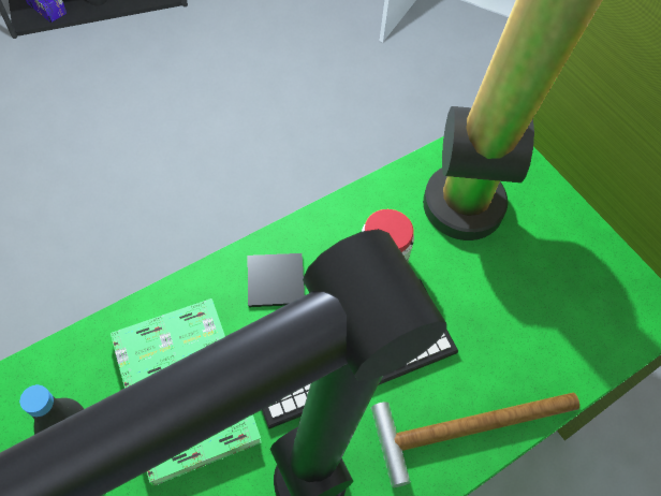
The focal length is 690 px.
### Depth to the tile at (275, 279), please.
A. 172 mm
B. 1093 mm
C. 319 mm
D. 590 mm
B. 1093 mm

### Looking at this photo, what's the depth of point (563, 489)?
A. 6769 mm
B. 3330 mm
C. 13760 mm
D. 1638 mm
D. 1638 mm

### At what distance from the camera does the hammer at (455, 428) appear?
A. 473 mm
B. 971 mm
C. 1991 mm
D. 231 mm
B. 971 mm

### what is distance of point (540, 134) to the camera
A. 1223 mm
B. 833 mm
A. 1223 mm

